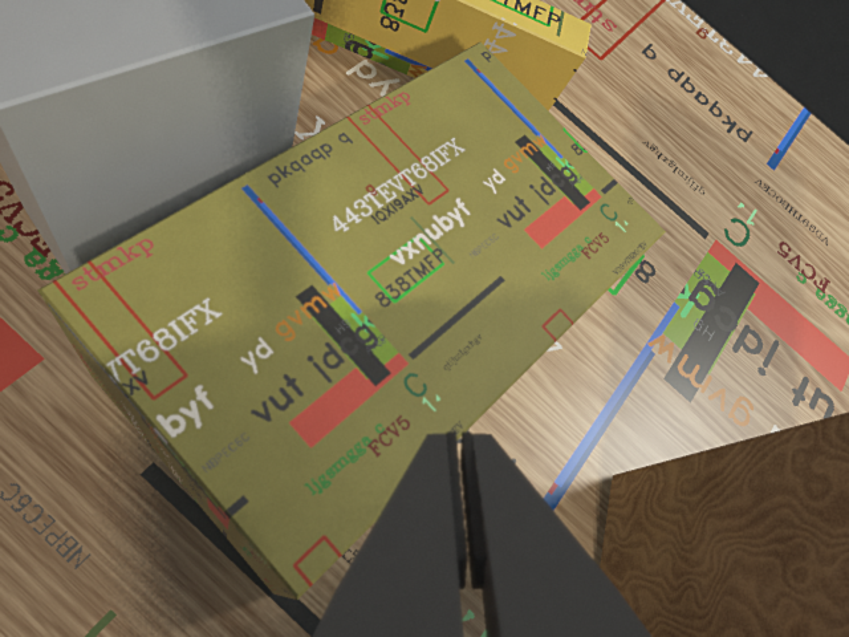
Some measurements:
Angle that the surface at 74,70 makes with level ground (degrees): 0
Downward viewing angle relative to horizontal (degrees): 62
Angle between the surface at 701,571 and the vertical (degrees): 0
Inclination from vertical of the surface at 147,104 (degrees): 0
